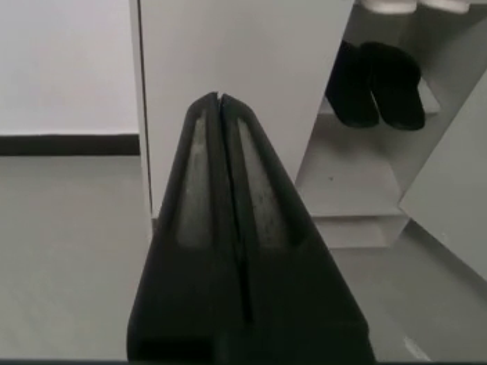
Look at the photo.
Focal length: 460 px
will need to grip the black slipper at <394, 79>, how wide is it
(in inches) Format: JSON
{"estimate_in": 3.1}
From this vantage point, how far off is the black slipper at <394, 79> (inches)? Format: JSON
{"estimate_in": 28.1}
